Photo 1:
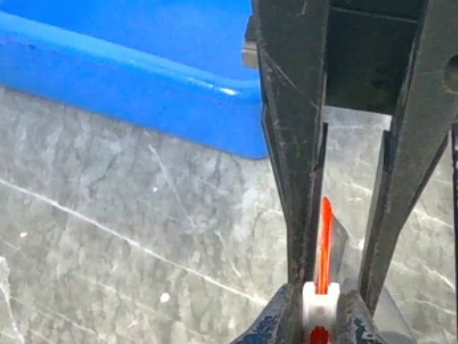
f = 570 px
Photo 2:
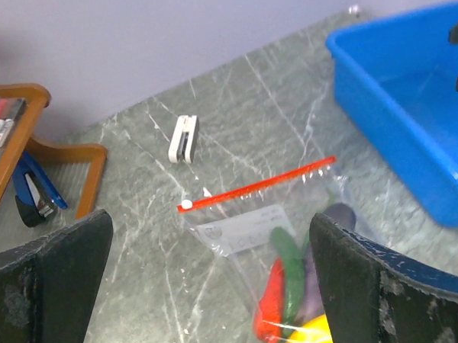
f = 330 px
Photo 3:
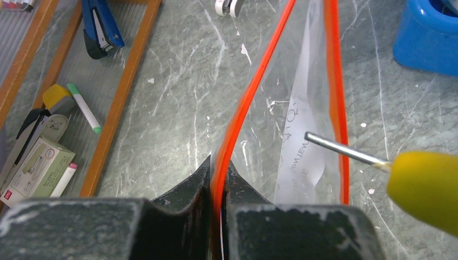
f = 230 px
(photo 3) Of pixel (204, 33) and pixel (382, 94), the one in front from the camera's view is pixel (382, 94).
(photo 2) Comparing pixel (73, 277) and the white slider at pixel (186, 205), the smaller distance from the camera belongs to pixel (73, 277).
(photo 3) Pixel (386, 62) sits 35.8 centimetres from the camera.
